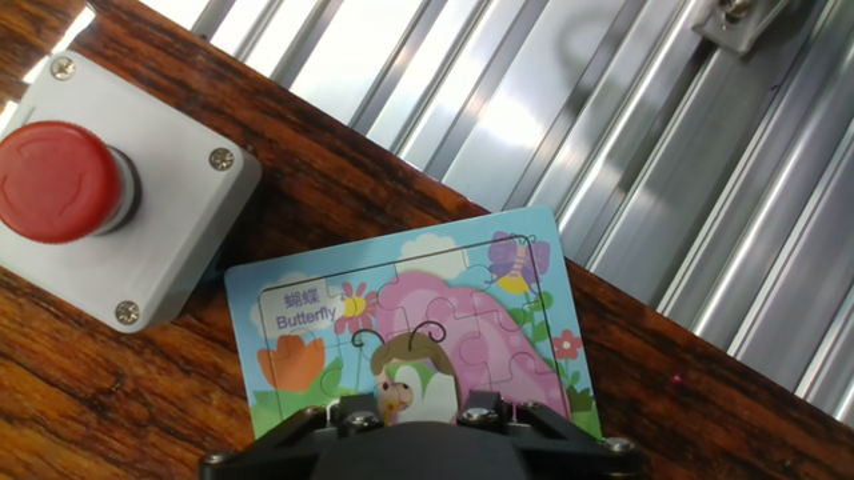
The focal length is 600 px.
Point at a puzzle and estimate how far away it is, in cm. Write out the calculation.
Pixel: (419, 315)
Opposite edges: (245, 385), (575, 319)
Span in the image = sqrt((575 - 245)**2 + (385 - 319)**2) = 337 px
True span ~ 14.8 cm
Distance = focal length * true span / span in the image = 600 * 14.8 / 337 = 26.4 cm
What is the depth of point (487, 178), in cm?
27.7
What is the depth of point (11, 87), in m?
0.261
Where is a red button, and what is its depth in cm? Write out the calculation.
Pixel: (60, 180)
Opposite edges: (60, 123), (60, 243)
Span in the image = 243 - 123 = 120 px
True span ~ 3.3 cm
Distance = focal length * true span / span in the image = 600 * 3.3 / 120 = 16.5 cm
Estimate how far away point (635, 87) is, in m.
0.285
